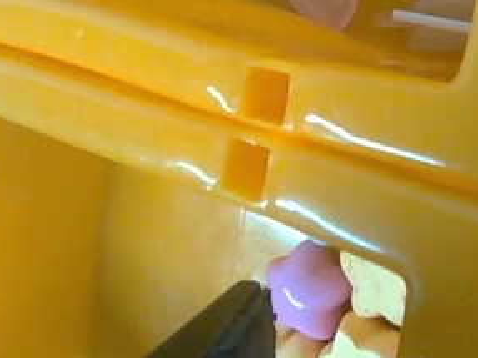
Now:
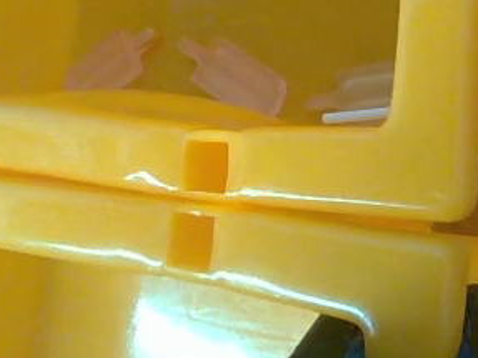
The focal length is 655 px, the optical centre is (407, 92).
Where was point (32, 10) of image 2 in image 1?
out of view
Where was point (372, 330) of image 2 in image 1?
moved
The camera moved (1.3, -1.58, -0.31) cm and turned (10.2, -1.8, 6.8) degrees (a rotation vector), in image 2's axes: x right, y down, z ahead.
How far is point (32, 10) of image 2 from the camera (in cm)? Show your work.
Match in image 1: out of view, so can't triangulate
Depth: about 19.0 cm
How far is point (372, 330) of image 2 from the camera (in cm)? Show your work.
Match in image 1: it moved, so can't triangulate
Depth: about 7.8 cm
